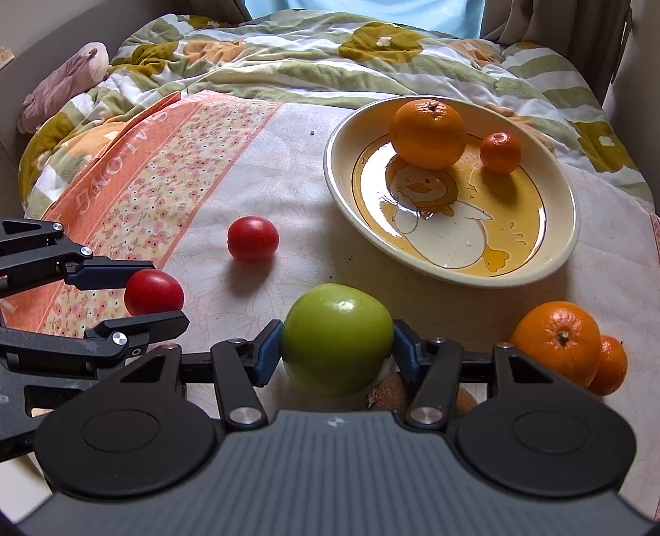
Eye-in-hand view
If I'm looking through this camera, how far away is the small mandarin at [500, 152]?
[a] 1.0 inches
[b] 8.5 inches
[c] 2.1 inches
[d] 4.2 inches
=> [b]
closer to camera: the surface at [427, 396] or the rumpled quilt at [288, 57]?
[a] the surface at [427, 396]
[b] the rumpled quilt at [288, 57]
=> [a]
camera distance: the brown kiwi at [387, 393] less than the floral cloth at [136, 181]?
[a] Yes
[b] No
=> [a]
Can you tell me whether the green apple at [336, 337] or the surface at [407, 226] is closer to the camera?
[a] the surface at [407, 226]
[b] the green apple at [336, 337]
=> [b]
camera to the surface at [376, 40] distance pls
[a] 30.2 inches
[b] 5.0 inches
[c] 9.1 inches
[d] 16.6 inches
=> [a]
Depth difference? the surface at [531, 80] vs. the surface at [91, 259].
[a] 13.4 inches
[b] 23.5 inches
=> [b]
